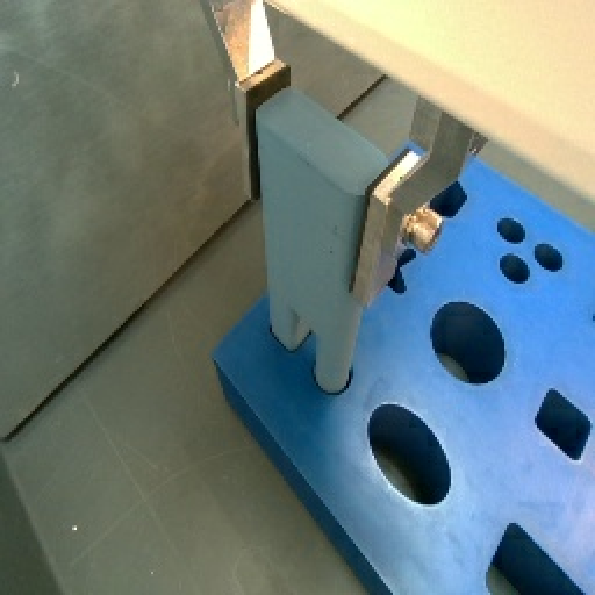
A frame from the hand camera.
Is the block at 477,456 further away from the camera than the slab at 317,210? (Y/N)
Y
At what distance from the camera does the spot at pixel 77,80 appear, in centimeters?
It's roughly 26.3 cm from the lens.
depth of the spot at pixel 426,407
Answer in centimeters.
20.3 cm or so.
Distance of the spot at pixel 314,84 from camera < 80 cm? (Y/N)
Y
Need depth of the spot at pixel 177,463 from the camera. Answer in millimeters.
That's 245 mm.
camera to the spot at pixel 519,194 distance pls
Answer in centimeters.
Close to 27.4 cm.
